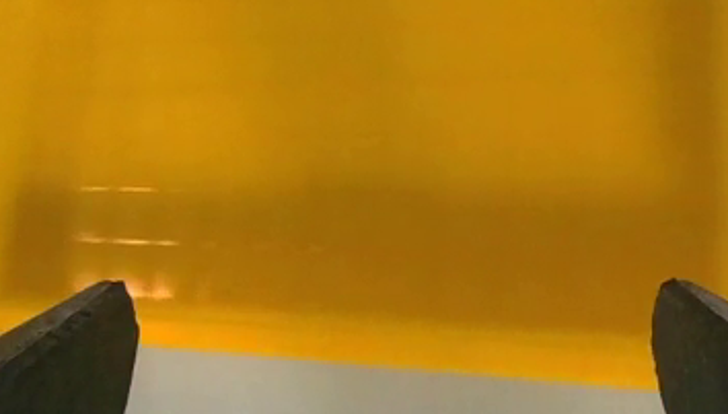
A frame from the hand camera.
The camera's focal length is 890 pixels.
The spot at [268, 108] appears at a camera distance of 41 cm.
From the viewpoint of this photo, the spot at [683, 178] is 34 cm away.
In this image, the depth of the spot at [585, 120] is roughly 36 cm.
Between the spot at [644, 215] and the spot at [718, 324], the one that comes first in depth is the spot at [718, 324].
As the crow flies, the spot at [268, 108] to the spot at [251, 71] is 2 cm.
